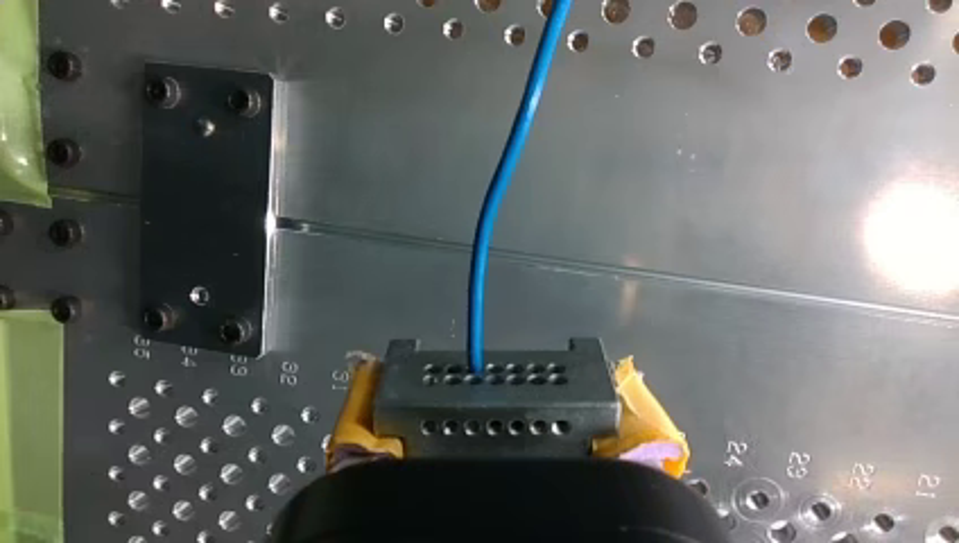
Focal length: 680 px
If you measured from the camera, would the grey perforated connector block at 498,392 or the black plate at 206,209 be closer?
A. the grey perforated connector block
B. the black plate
A.
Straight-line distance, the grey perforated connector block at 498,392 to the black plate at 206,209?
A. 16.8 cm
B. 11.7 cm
A.
